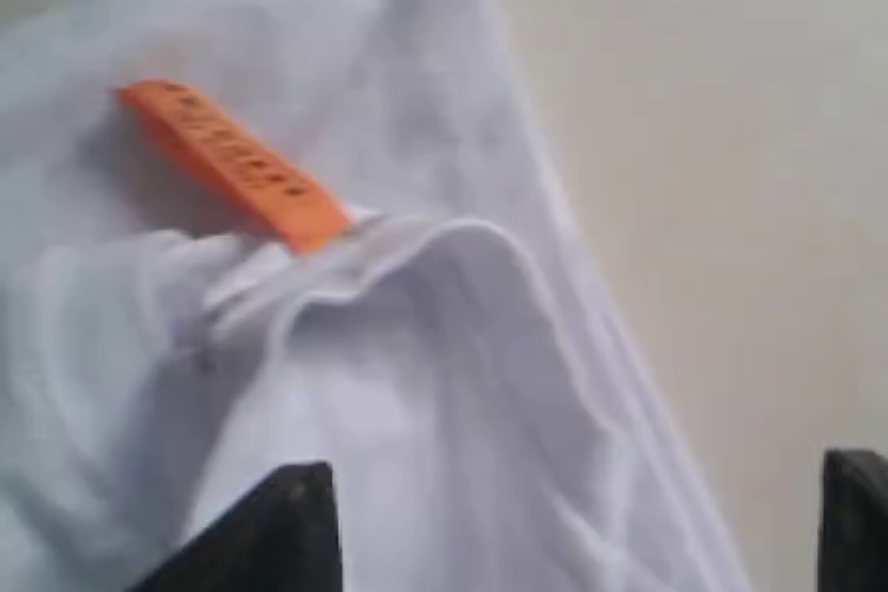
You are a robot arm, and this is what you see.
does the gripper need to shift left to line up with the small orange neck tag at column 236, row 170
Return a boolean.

true

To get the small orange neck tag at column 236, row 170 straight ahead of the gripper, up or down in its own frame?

up

